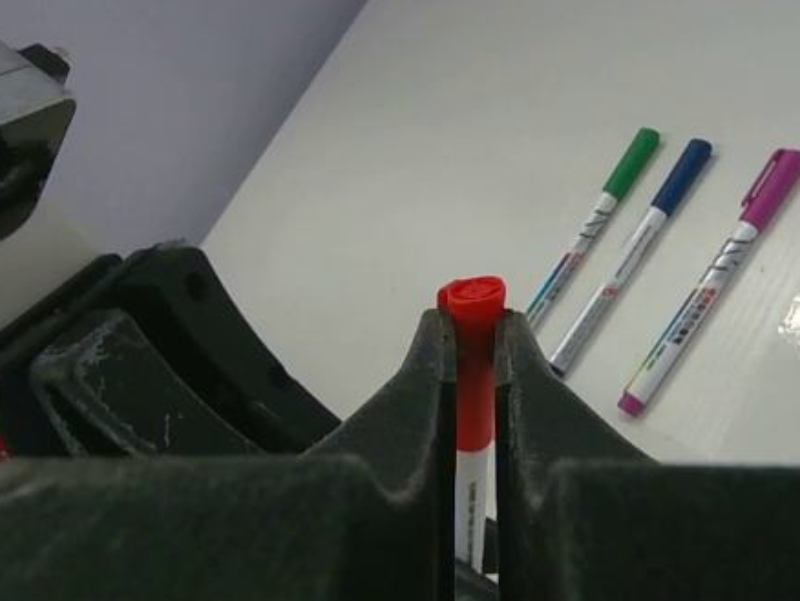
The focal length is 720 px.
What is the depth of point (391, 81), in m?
0.611
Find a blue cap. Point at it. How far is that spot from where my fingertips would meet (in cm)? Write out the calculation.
Where the fingertips would meet: at (477, 329), depth ~ 15.0 cm
Blue cap: at (693, 159), depth ~ 35.5 cm
Ahead = object depth - fingertip depth = 35.5 - 15.0 = 20.5 cm
Right of the fingertips ~ 10.5 cm
Down from the fingertips ~ -6.2 cm
Straight-line distance = sqrt(ahead**2 + right**2 + down**2) = sqrt(20.5**2 + 10.5**2 + (-6.2)**2) = 23.9 cm
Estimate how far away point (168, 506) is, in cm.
3.4
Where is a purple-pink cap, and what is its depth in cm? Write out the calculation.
Position in the image: (786, 168)
Edges: (749, 221), (797, 150)
Span in the image = sqrt((797 - 749)**2 + (221 - 150)**2) = 86 px
Real span ~ 3.9 cm
Distance = focal length * real span / span in the image = 720 * 3.9 / 86 = 32.7 cm
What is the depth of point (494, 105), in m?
0.500
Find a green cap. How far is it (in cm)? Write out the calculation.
Position in the image: (643, 147)
Edges: (612, 196), (654, 130)
Span in the image = sqrt((654 - 612)**2 + (196 - 130)**2) = 78 px
Real span ~ 4.2 cm
Distance = focal length * real span / span in the image = 720 * 4.2 / 78 = 38.8 cm
